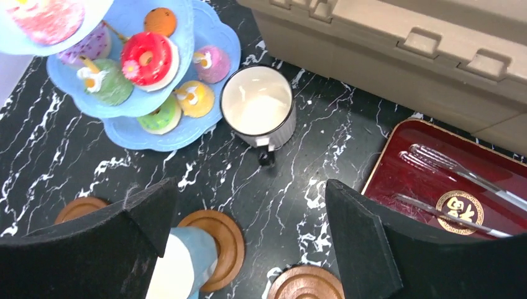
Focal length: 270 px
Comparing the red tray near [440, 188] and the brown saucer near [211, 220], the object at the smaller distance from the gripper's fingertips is the brown saucer.
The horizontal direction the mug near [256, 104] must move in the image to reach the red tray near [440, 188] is right.
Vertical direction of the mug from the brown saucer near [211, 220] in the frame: up
